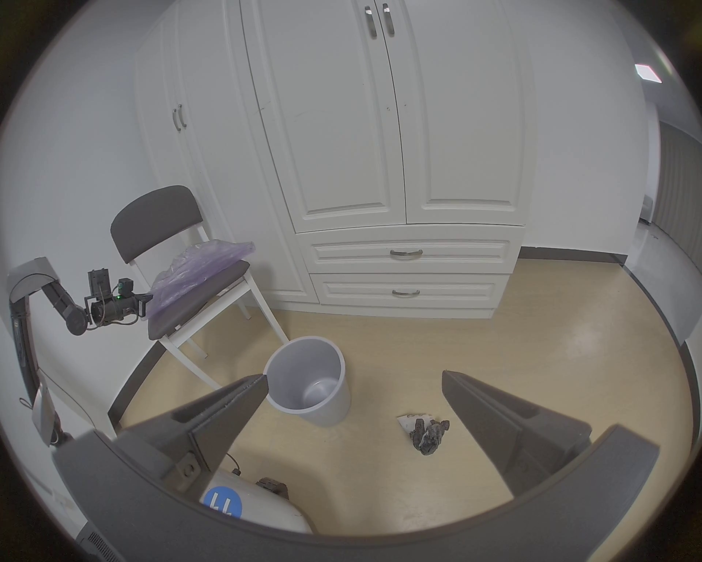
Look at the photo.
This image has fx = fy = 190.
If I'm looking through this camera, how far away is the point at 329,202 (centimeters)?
58.4 cm.
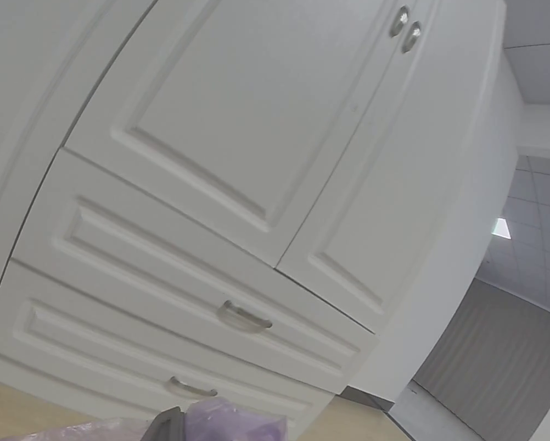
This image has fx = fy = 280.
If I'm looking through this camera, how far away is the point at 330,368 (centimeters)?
64.1 cm.
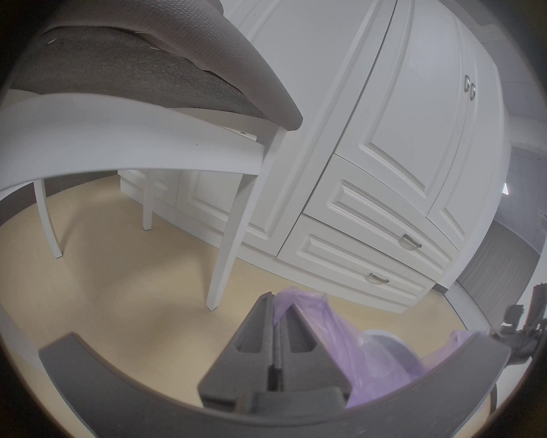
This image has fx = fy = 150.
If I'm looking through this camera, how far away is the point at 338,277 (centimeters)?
49.1 cm.
